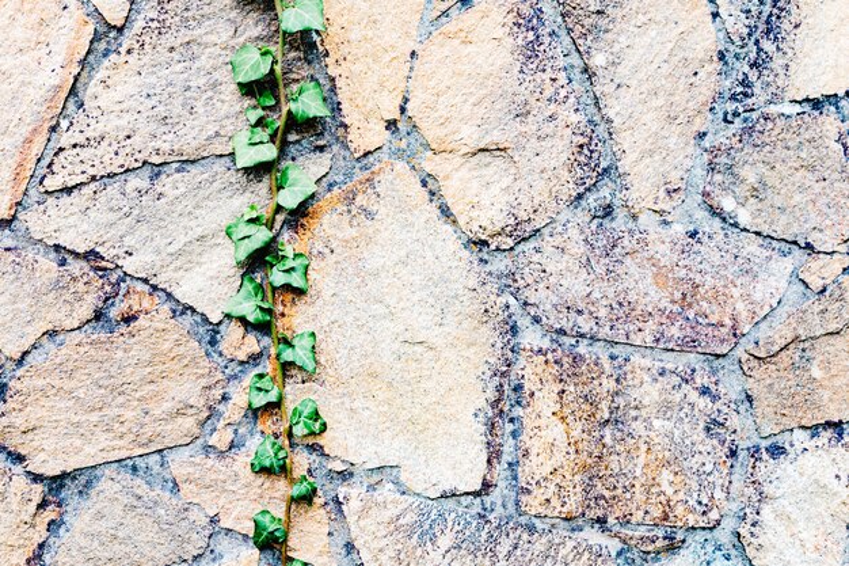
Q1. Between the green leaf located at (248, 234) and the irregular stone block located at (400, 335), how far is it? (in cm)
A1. 15.3

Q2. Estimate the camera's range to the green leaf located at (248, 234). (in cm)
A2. 105.7

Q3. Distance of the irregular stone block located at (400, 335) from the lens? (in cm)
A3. 106.9

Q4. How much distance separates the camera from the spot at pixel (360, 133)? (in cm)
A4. 107.5

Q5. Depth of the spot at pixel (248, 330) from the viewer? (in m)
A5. 1.073

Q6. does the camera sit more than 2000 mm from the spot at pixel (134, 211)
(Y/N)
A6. N

